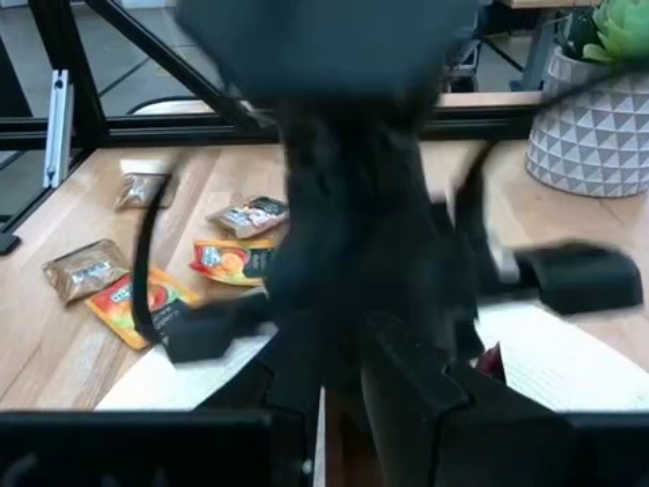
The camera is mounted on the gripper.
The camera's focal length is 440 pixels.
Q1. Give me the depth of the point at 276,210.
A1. 44.6 cm.

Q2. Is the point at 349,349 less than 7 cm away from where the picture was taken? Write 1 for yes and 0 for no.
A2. 0

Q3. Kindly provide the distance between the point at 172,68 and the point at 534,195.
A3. 45.2 cm.

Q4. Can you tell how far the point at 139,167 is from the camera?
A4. 54.6 cm.

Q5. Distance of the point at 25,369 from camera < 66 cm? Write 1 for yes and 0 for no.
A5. 1

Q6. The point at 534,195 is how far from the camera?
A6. 46.9 cm.

